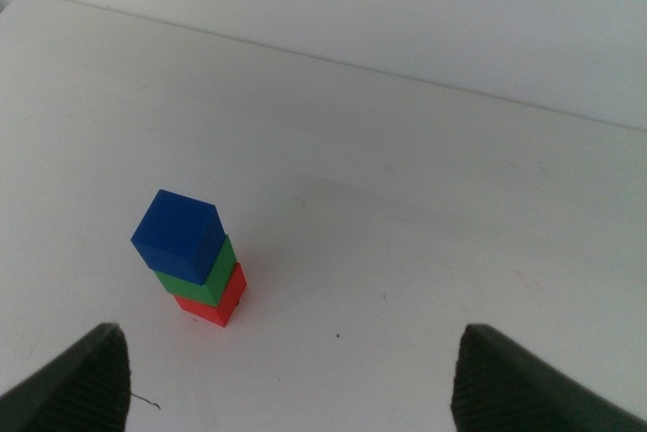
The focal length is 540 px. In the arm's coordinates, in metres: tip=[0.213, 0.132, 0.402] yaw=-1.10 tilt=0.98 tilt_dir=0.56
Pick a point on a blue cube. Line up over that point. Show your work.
Blue cube: at (180, 235)
Spot straight below the gripper: below the image
Gap right in the image ~ -0.100 m
Gap up in the image ~ 0.182 m
Image right, in the arm's axes = (cos(yaw), sin(yaw)) = (cos(-1.10), sin(-1.10)) = (0.454, -0.891)
Image up, in the arm's axes = (-sin(yaw), cos(yaw)) = (0.891, 0.454)
Move = gap right * image right + gap up * image up = -0.100 * (0.454, -0.891) + 0.182 * (0.891, 0.454) = (0.117, 0.172) m
New position = tip + move = (0.213, 0.132) + (0.117, 0.172) = (0.330, 0.304) m
Distance to move = sqrt(0.117**2 + 0.172**2) = 0.208 m
Lined up before moving (within 0.02 m)? 0.208 >= 0.02, so no
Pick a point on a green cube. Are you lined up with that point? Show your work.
Green cube: at (204, 293)
Spot straight below the gripper: below the image
Gap right in the image ~ -0.096 m
Gap up in the image ~ 0.170 m
Image right, in the arm's axes = (cos(yaw), sin(yaw)) = (cos(-1.10), sin(-1.10)) = (0.454, -0.891)
Image up, in the arm's axes = (-sin(yaw), cos(yaw)) = (0.891, 0.454)
Move = gap right * image right + gap up * image up = -0.096 * (0.454, -0.891) + 0.170 * (0.891, 0.454) = (0.108, 0.163) m
New position = tip + move = (0.213, 0.132) + (0.108, 0.163) = (0.321, 0.295) m
Distance to move = sqrt(0.108**2 + 0.163**2) = 0.196 m
Lined up (within 0.02 m)? 0.196 >= 0.02, so no
